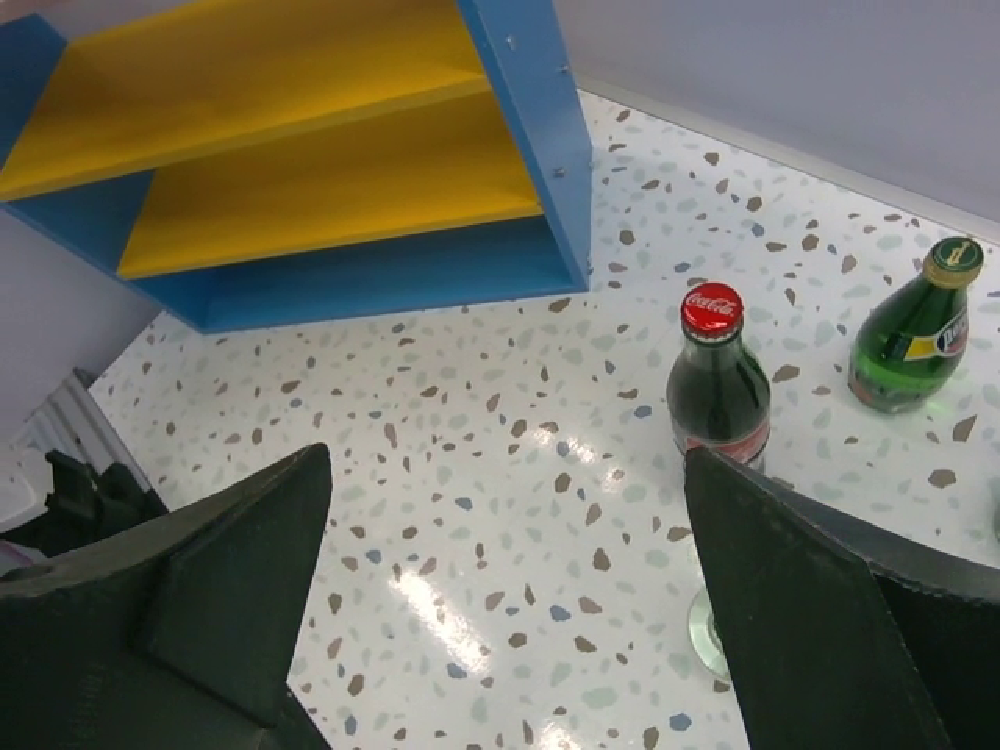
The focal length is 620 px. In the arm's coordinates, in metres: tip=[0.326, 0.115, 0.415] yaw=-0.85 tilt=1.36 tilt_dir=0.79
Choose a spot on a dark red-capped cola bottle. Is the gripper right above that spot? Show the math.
Dark red-capped cola bottle: pixel (716, 386)
Going straight down, the gripper lands at: (667, 625)
Offset right in the image: about 0.058 m
Offset up in the image: about 0.097 m
Image right, in the arm's axes = (cos(yaw), sin(yaw)) = (cos(-0.85), sin(-0.85)) = (0.660, -0.751)
Image up, in the arm's axes = (-sin(yaw), cos(yaw)) = (0.751, 0.660)
Move = offset right * image right + offset up * image up = 0.058 * (0.660, -0.751) + 0.097 * (0.751, 0.660) = (0.111, 0.020) m
Goal = tip + move = (0.326, 0.115) + (0.111, 0.020) = (0.437, 0.135) m
Length of the move = sqrt(0.111^2 + 0.020^2) = 0.113 m
Lined up (within 0.02 m)? 0.113 >= 0.02, so no
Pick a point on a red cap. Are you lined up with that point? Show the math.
Red cap: pixel (713, 305)
Going straight down, the gripper lands at: (667, 625)
Offset right in the image: about 0.060 m
Offset up in the image: about 0.106 m
Image right, in the arm's axes = (cos(yaw), sin(yaw)) = (cos(-0.85), sin(-0.85)) = (0.660, -0.751)
Image up, in the arm's axes = (-sin(yaw), cos(yaw)) = (0.751, 0.660)
Move = offset right * image right + offset up * image up = 0.060 * (0.660, -0.751) + 0.106 * (0.751, 0.660) = (0.119, 0.025) m
Goal = tip + move = (0.326, 0.115) + (0.119, 0.025) = (0.445, 0.140) m
Length of the move = sqrt(0.119^2 + 0.025^2) = 0.122 m
Lined up (within 0.02 m)? 0.122 >= 0.02, so no
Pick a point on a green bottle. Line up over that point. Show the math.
Green bottle: pixel (908, 350)
Going straight down, the gripper lands at: (667, 625)
Offset right in the image: about 0.189 m
Offset up in the image: about 0.156 m
Image right, in the arm's axes = (cos(yaw), sin(yaw)) = (cos(-0.85), sin(-0.85)) = (0.660, -0.751)
Image up, in the arm's axes = (-sin(yaw), cos(yaw)) = (0.751, 0.660)
Move = offset right * image right + offset up * image up = 0.189 * (0.660, -0.751) + 0.156 * (0.751, 0.660) = (0.242, -0.039) m
Goal = tip + move = (0.326, 0.115) + (0.242, -0.039) = (0.568, 0.076) m
Length of the move = sqrt(0.242^2 + (-0.039)^2) = 0.245 m
Already lined up (within 0.02 m)? 0.245 >= 0.02, so no
